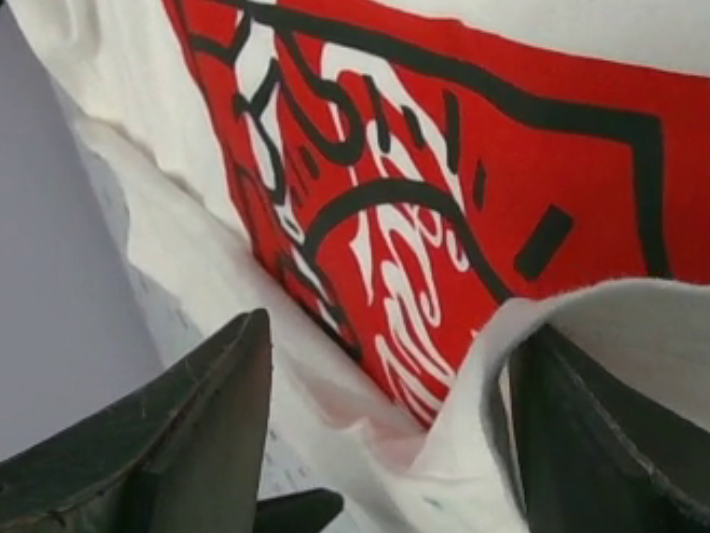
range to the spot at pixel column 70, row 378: 85.4 centimetres.
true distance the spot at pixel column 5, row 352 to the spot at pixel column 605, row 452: 81.6 centimetres.
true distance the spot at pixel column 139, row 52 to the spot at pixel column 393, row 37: 25.3 centimetres.
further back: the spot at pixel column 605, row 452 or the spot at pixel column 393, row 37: The spot at pixel column 393, row 37.
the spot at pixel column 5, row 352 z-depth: 81.6 centimetres.
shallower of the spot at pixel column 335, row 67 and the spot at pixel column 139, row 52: The spot at pixel column 335, row 67.
